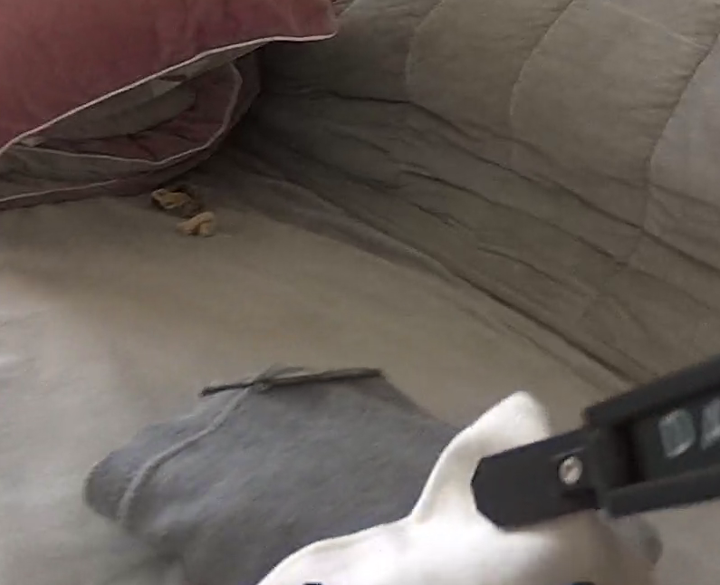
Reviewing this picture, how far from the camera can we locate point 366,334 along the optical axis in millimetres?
484

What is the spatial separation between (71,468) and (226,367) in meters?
0.131

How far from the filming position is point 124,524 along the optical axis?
0.242 metres

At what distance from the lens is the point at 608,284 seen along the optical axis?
509mm

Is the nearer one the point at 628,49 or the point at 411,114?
the point at 628,49

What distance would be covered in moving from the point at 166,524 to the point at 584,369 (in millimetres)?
340

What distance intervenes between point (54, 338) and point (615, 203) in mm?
426

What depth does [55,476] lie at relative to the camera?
297mm

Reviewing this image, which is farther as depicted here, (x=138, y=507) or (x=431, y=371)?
(x=431, y=371)

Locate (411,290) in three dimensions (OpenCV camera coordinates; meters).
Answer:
(0.042, -0.002, 0.562)

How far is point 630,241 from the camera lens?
0.507 m

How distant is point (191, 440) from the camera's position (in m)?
0.263

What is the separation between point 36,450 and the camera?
0.311 m

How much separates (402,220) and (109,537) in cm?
46.4

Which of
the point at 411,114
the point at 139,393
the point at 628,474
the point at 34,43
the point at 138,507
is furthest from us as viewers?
the point at 411,114

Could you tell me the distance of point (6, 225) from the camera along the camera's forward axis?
2.062 ft

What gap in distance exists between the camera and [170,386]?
1.266 ft

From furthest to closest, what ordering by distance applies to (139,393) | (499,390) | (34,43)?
(34,43)
(499,390)
(139,393)

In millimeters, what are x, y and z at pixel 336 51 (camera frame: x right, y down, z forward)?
(-33, -278, 742)

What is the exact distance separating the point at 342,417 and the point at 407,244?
36.8 cm

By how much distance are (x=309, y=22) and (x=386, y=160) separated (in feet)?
0.612

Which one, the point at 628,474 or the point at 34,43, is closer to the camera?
the point at 628,474

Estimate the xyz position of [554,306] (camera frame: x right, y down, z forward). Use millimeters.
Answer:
(155, 9, 528)
